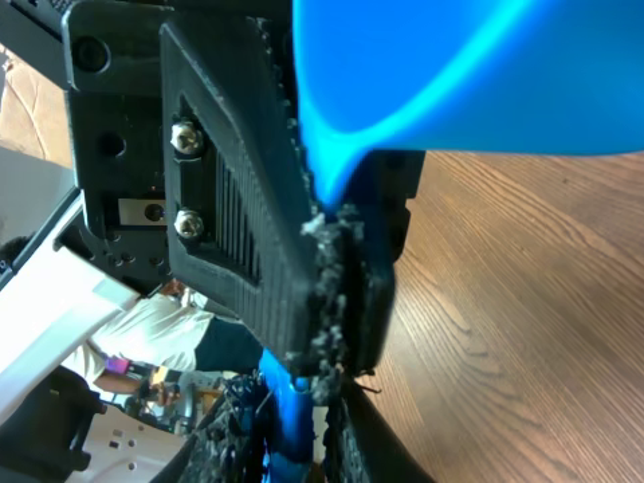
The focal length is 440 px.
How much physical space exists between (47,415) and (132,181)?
11.74 inches

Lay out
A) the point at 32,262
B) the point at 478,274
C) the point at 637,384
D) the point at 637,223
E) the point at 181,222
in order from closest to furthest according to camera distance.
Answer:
the point at 181,222, the point at 32,262, the point at 637,384, the point at 637,223, the point at 478,274

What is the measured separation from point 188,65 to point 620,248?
1.364ft

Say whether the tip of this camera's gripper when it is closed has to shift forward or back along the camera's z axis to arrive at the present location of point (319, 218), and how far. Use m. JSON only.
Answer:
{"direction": "back", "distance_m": 0.035}

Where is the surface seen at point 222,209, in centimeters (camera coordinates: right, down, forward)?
(-2.1, -0.7, 9.2)

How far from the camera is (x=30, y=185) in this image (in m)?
3.654

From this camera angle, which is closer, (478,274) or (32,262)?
(32,262)

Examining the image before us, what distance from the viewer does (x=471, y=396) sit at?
0.463 meters

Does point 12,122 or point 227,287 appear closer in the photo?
point 227,287

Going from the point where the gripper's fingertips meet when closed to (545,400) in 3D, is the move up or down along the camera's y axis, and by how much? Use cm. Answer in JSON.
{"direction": "down", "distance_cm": 10.6}

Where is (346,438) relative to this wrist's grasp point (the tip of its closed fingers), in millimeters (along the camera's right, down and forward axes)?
(8, -2, -22)

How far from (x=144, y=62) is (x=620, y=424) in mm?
396

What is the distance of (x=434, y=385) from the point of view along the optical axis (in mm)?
516

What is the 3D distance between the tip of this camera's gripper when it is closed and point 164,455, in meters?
0.346

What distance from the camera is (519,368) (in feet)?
1.396

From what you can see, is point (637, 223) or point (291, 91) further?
point (637, 223)

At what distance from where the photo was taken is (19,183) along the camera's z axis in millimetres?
3635

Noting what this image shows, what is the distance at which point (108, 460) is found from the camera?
0.337 meters

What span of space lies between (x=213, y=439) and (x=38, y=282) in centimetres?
21.5

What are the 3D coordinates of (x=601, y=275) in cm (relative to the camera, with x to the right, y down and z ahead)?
(24.4, 3.0, 38.8)

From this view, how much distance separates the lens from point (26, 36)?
0.164 m

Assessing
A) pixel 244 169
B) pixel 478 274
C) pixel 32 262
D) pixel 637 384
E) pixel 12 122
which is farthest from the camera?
pixel 12 122

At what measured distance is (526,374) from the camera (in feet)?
1.365

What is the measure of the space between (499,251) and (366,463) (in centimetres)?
48.6

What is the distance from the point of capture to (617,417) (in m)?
0.335

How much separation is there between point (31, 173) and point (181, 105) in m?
4.363

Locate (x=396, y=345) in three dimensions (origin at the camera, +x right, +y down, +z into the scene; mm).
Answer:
(103, 145, 610)
